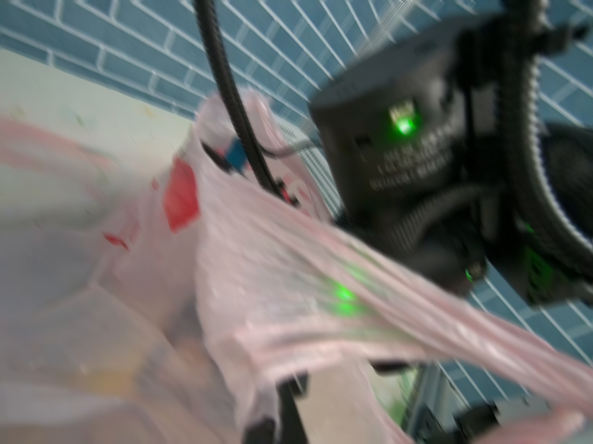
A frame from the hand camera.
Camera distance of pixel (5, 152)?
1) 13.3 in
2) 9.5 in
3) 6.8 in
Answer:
2
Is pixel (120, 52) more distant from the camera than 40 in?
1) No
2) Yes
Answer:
1
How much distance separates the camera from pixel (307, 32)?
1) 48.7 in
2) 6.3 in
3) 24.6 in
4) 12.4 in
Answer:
3
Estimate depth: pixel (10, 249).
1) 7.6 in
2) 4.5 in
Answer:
1
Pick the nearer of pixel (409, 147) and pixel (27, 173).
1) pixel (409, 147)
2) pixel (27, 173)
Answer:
1
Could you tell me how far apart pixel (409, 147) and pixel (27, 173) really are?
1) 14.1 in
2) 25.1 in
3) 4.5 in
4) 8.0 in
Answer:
1
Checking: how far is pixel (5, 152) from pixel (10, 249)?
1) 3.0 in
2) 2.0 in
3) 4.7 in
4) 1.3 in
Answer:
3
